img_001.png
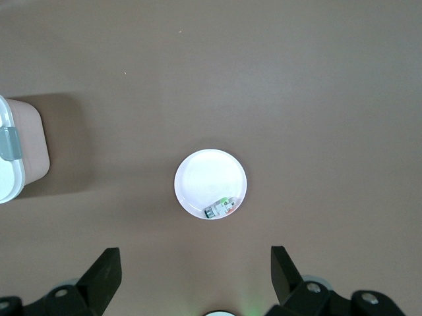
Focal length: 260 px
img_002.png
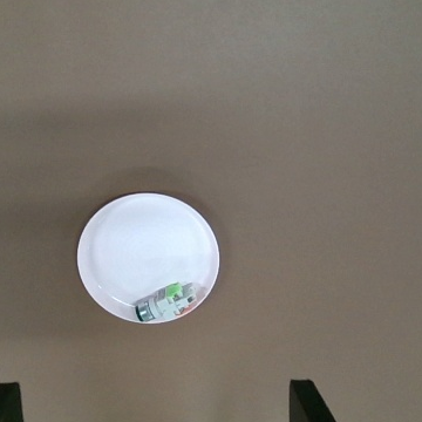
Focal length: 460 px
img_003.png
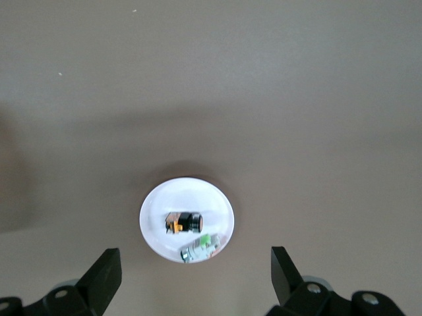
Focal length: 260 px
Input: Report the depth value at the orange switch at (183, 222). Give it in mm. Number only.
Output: 478
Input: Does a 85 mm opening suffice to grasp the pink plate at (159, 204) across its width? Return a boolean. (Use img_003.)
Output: false
